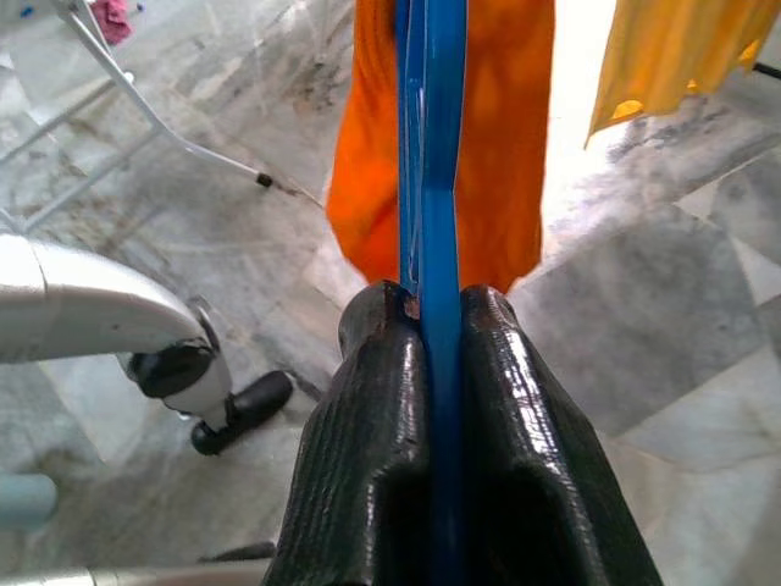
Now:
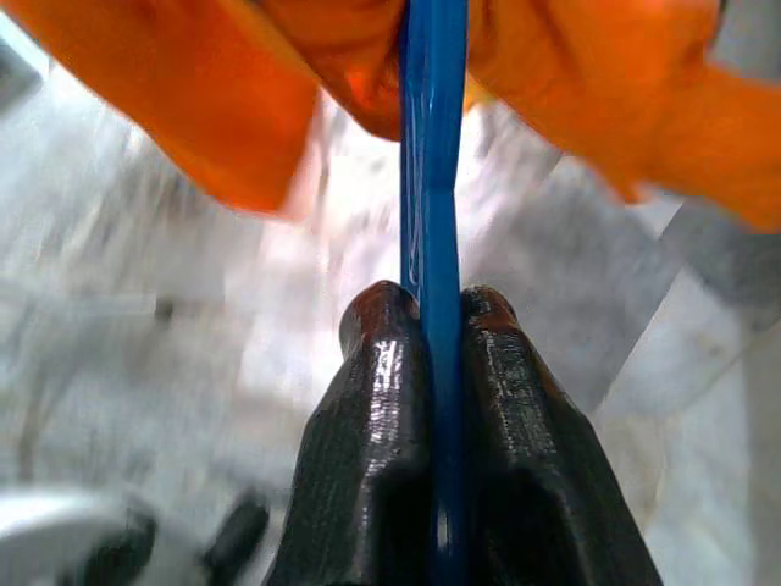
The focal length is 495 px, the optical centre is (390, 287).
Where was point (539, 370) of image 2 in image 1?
on the gripper
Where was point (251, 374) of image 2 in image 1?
[320, 269]
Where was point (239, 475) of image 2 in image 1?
[279, 348]
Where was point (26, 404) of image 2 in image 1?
[119, 217]
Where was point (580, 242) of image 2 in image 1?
[672, 276]
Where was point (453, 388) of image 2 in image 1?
on the gripper
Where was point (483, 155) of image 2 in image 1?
[612, 158]
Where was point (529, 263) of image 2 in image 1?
[614, 275]
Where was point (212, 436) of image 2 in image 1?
[266, 309]
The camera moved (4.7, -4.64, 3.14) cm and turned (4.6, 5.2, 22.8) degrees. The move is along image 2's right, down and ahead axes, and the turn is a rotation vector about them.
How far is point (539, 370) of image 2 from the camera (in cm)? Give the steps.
In image 1: it moves with the camera, so can't triangulate
Depth ≈ 6.9 cm
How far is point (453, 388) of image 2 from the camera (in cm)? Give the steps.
In image 1: it moves with the camera, so can't triangulate
Depth ≈ 7.4 cm
